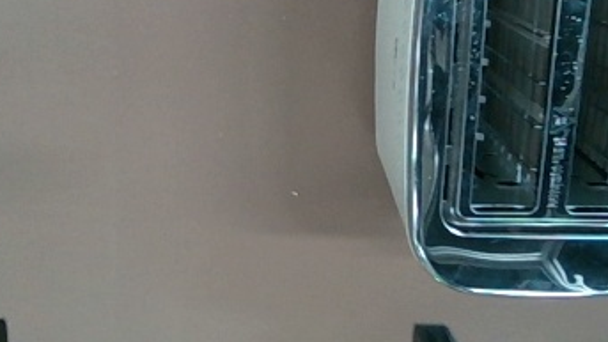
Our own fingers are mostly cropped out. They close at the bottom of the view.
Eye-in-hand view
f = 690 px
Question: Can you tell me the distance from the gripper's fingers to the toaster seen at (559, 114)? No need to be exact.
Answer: 263mm.

